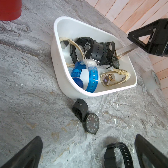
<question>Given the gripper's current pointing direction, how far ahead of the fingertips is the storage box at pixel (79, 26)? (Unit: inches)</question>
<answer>7.4</answer>
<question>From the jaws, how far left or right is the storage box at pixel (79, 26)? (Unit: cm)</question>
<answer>1.9 left</answer>
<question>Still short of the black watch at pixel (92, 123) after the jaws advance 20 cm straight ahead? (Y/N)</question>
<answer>N</answer>
